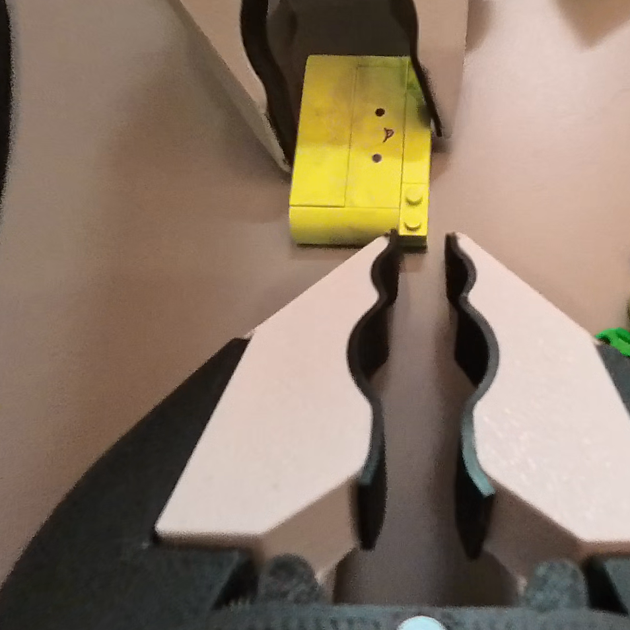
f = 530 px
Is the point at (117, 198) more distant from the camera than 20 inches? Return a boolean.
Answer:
False
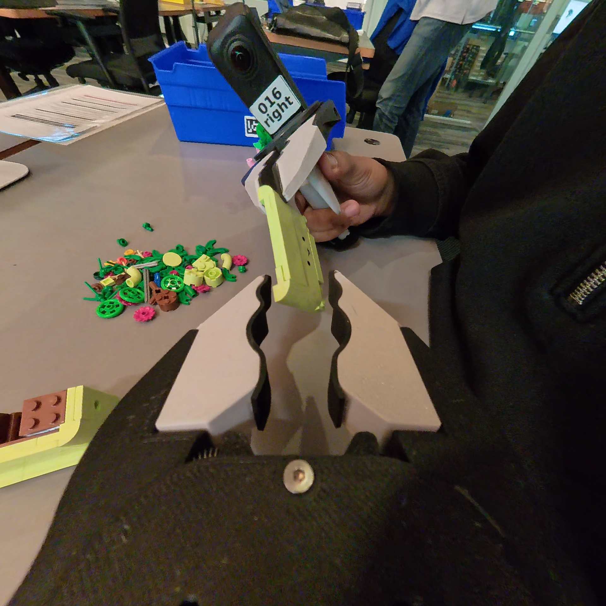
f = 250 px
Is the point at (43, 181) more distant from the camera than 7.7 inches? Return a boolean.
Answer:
True
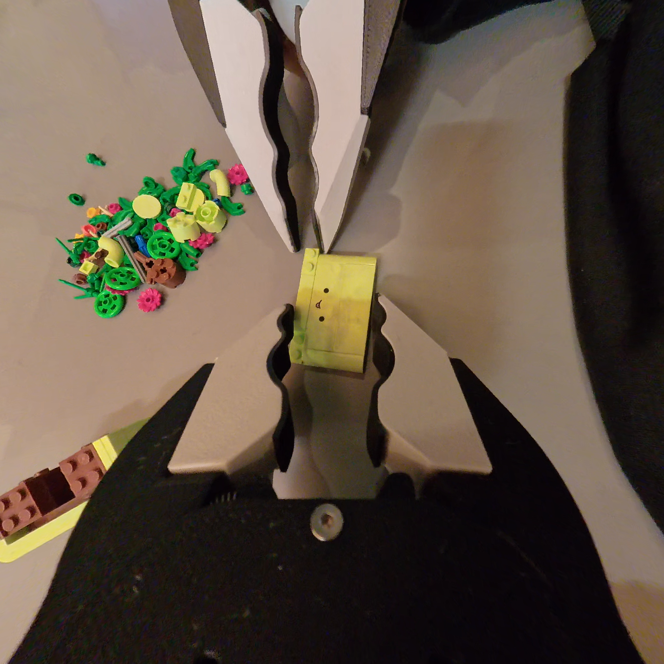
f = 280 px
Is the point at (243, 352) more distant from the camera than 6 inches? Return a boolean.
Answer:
False
